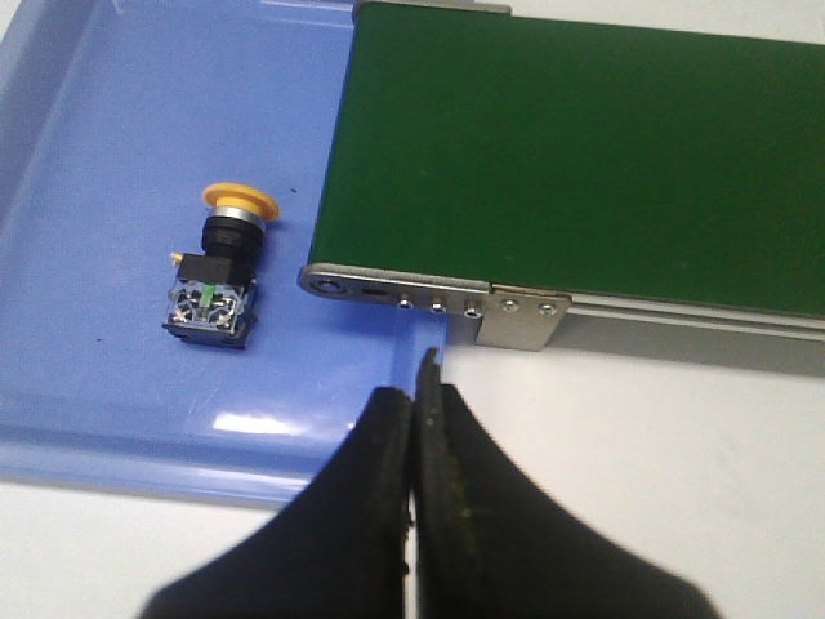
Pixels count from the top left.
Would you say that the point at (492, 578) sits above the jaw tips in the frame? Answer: No.
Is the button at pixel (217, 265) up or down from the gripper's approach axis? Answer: Down.
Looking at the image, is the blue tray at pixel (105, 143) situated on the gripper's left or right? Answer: Left.
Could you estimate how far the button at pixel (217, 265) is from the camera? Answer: 0.297 metres.
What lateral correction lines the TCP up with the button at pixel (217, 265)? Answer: 0.089 metres left.
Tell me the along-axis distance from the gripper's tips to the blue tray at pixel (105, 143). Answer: 0.264 metres.
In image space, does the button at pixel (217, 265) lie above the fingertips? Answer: Yes.
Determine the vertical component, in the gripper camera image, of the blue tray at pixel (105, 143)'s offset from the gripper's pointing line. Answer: 0.020 metres up.
